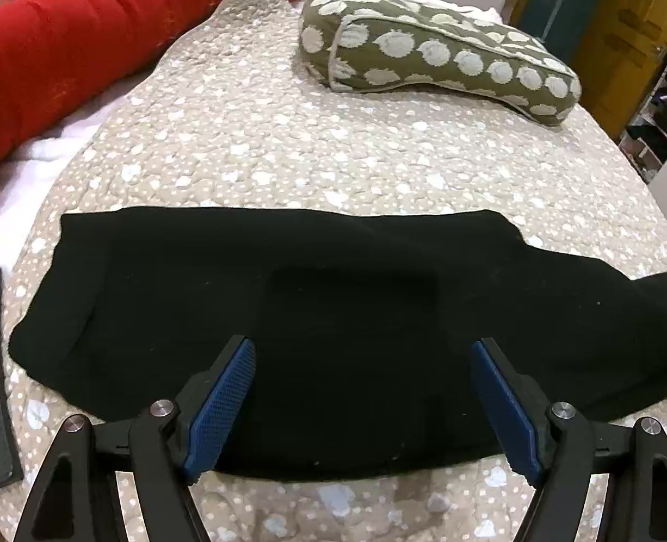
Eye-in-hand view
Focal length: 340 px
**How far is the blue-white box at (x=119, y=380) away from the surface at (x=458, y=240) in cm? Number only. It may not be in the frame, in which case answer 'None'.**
None

**distance from camera to the surface at (x=245, y=93) in cm? Number only.**
32.9

**Less than 20 cm between the lens and the surface at (x=347, y=25)? Reply YES or NO.**
NO

**How far are the surface at (x=123, y=228) and the beige dotted quilt at (x=313, y=149) from each other in cm? Number only. It may not be in the frame, in which case answer 'None'.**
17.1

